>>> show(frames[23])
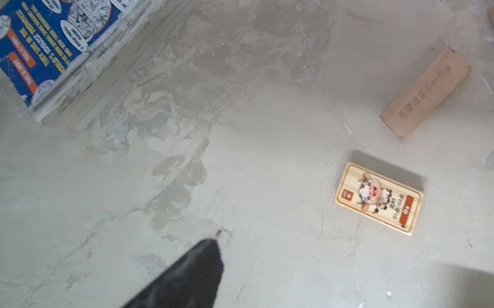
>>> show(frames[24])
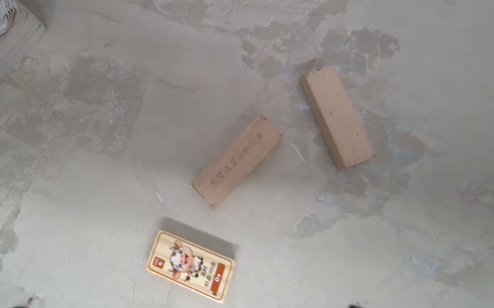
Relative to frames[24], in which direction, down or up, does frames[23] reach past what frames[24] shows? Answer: down
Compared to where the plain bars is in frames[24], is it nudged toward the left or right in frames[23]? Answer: right
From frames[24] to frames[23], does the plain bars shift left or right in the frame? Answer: right
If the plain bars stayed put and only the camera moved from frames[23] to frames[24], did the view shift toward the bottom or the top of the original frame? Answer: the top
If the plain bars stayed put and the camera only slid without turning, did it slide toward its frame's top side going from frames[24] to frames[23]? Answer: no
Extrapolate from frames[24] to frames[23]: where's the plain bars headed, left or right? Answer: right
